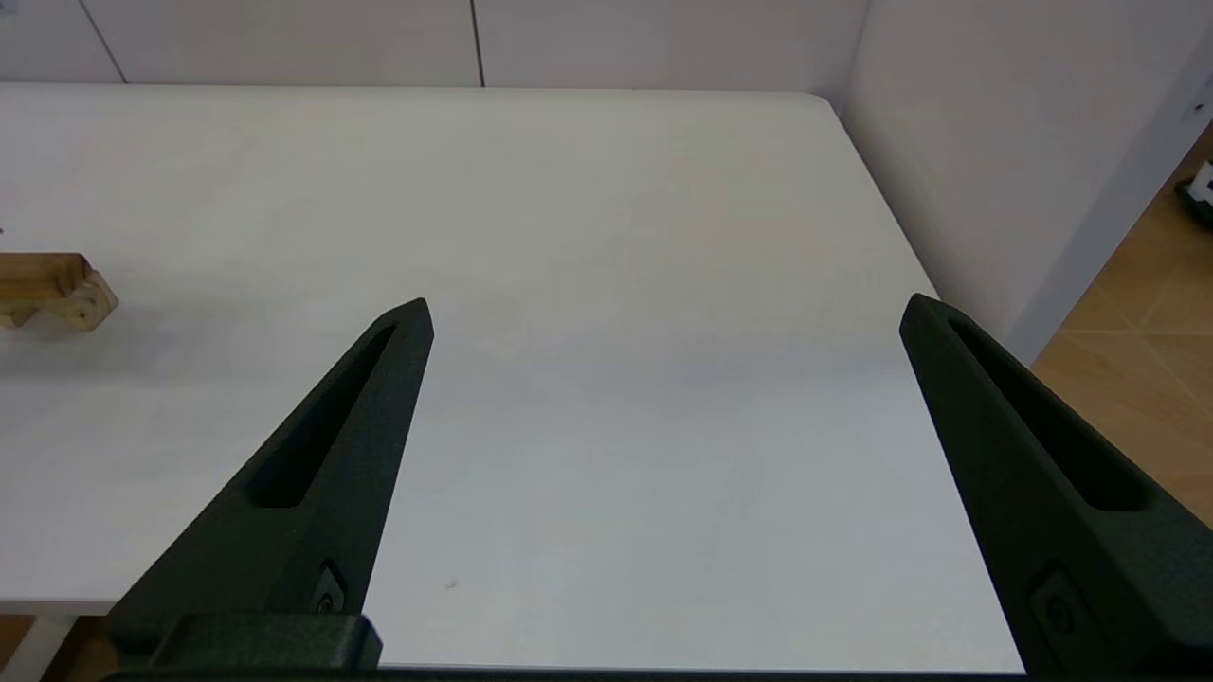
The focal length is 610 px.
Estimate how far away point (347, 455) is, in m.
0.084
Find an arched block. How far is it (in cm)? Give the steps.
Pixel: (80, 302)
Edges: (58, 318), (59, 253)
Size in the image = sqrt((59 - 58)^2 + (318 - 253)^2) = 65 px
Physical size: about 3.9 cm
Depth = focal length * physical size / size in the image = 610 * 3.9 / 65 = 36.6 cm
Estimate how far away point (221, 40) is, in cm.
63.5
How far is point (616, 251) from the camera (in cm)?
45.8
